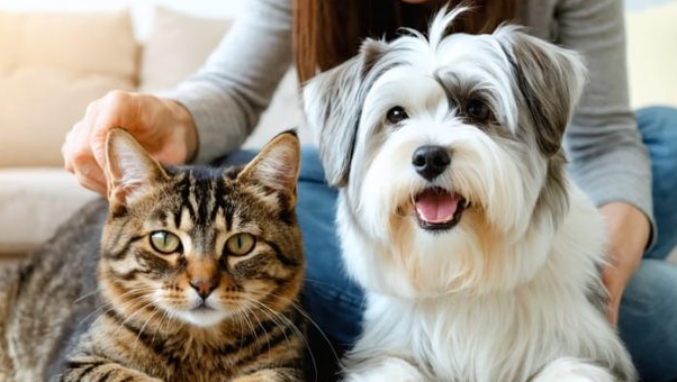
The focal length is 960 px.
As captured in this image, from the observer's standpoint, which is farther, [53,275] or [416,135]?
[53,275]

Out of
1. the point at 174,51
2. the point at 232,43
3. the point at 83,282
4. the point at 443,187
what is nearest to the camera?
the point at 443,187

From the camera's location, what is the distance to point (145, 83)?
13.6 feet

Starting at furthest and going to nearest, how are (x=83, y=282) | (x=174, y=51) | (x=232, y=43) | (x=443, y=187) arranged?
(x=174, y=51) → (x=232, y=43) → (x=83, y=282) → (x=443, y=187)

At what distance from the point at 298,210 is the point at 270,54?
0.40 meters

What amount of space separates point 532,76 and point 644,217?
56 centimetres

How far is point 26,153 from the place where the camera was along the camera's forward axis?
376cm

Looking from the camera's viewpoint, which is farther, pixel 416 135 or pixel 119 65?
pixel 119 65

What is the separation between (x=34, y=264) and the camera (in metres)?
2.41

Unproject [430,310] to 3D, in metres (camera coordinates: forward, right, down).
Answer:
(1.83, 0.18, 0.23)

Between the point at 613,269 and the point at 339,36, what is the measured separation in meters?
0.80

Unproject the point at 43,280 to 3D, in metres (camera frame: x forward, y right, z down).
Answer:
(2.31, -0.71, 0.22)

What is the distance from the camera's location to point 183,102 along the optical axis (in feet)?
7.13

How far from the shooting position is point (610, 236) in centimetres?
200

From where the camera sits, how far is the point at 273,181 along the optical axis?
1838 millimetres

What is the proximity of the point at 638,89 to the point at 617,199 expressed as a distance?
7.09ft

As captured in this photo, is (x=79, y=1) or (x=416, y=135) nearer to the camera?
(x=416, y=135)

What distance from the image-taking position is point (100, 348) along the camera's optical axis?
1.79 meters

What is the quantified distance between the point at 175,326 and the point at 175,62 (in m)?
2.49

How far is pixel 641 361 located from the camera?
218cm

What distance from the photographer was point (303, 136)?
3.74 meters

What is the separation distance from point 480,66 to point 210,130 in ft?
2.51

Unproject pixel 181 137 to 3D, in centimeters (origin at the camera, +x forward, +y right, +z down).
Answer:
(213, -35, -12)
